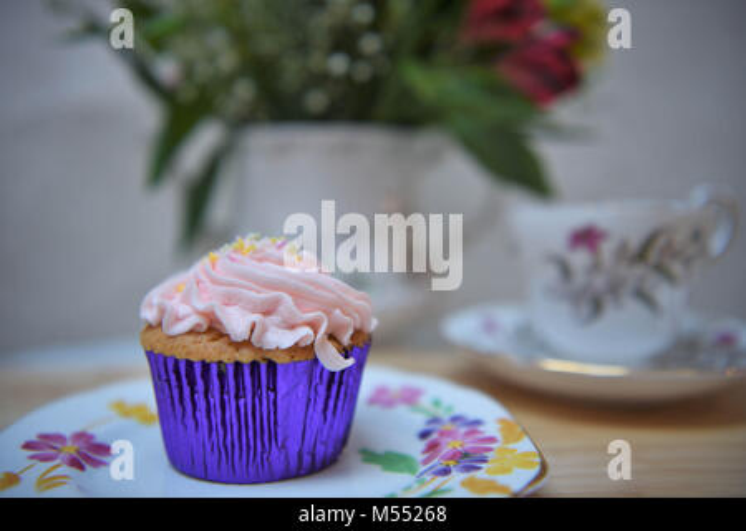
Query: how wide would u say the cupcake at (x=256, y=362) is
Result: 2.7 inches
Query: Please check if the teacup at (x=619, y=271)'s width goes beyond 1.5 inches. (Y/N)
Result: Y
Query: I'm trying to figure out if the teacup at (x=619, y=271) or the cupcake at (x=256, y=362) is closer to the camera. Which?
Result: the cupcake
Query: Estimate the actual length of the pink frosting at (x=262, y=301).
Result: 2.7 inches
